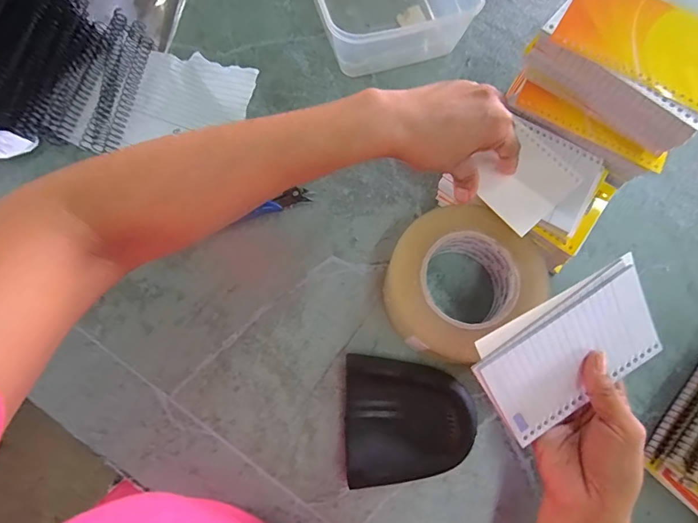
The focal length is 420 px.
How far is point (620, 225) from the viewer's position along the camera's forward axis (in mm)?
419

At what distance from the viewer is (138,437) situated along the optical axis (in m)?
0.356

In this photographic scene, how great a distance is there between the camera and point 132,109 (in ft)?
1.430

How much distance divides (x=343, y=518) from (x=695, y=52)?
448 millimetres

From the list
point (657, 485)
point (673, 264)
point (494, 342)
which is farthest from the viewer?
point (673, 264)

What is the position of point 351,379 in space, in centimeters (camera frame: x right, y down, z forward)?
(0.3, 9.7, 34.5)

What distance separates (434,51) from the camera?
46.6cm

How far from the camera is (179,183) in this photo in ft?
0.779

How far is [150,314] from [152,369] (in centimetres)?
4.8

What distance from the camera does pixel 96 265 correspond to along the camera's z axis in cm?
23.1

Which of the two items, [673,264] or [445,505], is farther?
[673,264]

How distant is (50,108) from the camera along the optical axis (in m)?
0.417

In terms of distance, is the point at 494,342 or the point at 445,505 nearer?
the point at 494,342

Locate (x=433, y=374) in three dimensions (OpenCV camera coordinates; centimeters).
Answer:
(7.0, 9.4, 34.9)

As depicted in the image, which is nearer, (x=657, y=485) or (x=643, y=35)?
(x=643, y=35)

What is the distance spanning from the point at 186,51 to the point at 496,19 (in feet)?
1.157

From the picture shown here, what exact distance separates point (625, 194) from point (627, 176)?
71 mm

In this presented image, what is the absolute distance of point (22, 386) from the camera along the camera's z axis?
0.683ft

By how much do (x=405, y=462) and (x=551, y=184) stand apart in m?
0.259

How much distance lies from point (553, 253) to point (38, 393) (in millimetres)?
455

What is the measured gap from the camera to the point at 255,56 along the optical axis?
1.509 feet

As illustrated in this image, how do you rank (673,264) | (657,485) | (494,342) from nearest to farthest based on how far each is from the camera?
(494,342) < (657,485) < (673,264)

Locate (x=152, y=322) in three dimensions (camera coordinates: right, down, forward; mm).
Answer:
(-174, 55, 380)
